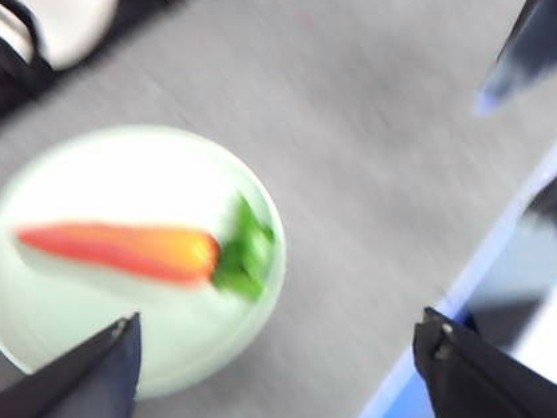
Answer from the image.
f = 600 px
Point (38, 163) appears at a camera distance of 474 mm.
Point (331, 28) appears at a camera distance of 560 mm.
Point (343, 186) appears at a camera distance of 471 mm.
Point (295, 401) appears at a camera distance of 386 mm.
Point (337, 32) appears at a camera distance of 557 mm.
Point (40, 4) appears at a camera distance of 488 mm.
